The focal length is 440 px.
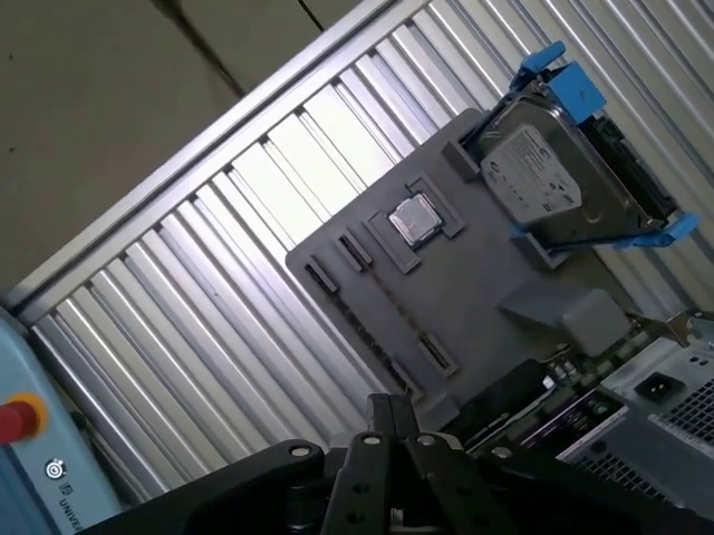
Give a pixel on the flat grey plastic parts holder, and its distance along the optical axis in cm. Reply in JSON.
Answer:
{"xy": [492, 322], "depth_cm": 37.0}

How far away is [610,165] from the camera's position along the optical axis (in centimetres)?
22.2

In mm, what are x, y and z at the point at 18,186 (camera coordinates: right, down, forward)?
(-909, -229, 1168)

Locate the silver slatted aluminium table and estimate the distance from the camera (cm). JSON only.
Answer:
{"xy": [223, 278], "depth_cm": 38.0}

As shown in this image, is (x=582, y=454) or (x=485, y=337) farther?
(x=485, y=337)

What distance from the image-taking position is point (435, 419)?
368mm

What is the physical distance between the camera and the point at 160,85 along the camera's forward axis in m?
1.142

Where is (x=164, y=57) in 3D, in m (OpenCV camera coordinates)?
(-0.503, -0.560, 1.139)

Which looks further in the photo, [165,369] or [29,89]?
[29,89]

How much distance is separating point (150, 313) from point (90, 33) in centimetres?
113.1

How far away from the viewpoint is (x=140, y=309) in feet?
1.255

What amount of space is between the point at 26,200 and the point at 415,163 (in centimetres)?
123.6

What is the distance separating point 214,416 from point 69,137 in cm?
111.2

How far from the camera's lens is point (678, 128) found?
37.0 cm

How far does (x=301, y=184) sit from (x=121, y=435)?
10.65 inches

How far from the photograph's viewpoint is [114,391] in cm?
38.3

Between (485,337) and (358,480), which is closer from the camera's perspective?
(358,480)

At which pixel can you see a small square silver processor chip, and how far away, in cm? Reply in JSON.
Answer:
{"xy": [416, 221], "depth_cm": 35.7}

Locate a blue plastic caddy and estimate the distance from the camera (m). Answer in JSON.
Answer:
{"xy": [577, 93], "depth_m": 0.214}

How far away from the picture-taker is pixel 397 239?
360 millimetres

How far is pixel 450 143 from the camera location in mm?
333
